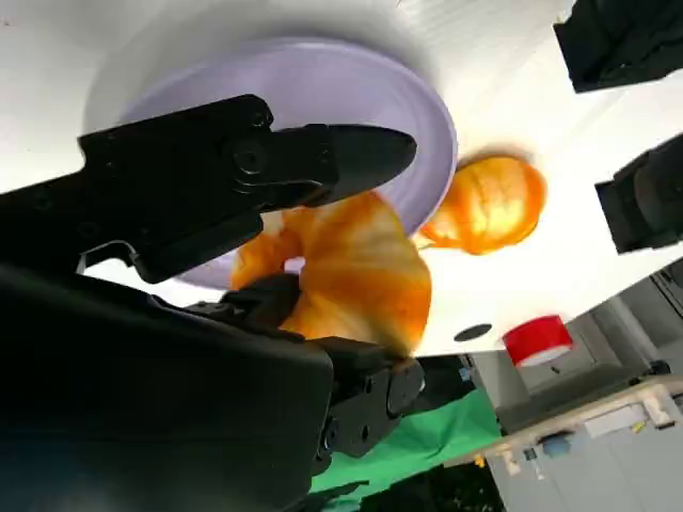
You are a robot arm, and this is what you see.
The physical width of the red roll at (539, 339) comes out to 9.7 cm.
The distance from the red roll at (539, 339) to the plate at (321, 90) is 54.7 cm.
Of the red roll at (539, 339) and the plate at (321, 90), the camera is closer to the plate.
